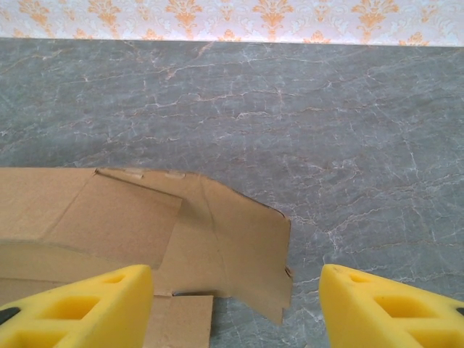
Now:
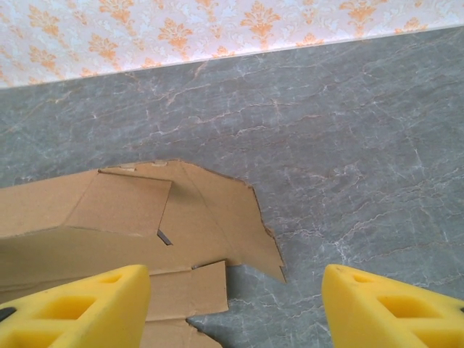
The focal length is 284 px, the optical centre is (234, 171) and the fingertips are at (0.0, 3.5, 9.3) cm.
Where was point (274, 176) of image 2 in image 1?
[272, 161]
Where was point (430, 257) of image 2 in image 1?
[418, 254]
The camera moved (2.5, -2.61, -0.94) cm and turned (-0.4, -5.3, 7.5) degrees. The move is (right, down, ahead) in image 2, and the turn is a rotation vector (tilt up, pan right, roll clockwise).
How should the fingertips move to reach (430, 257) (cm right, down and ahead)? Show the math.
In image 1: (418, 254)
Lens distortion: small
With the camera's turn undone = (418, 254) rotated by (0.4, 5.3, -7.5) degrees = (467, 229)
Disparity in x = 467 − 430 = 37 px
Pixels from centre = 467 − 234 = 233 px
Depth = (focal length × move right − pixels from centre × move ahead) ÷ disparity = (284 × 2.5 − 233 × (-0.94)) ÷ 37 = (710 − (-219.02)) ÷ 37 = 929.02 ÷ 37 = 25.1 cm
Right of the camera ≈ 17.5 cm
Down from the camera ≈ 7.7 cm
From the fingertips = (right, down, depth) − fingertips = (17.5, 7.7, 25.1) − (0.0, 3.5, 9.3) = (17.5, 4.2, 15.8) cm
If I closed now, would that point be between the fingertips? no
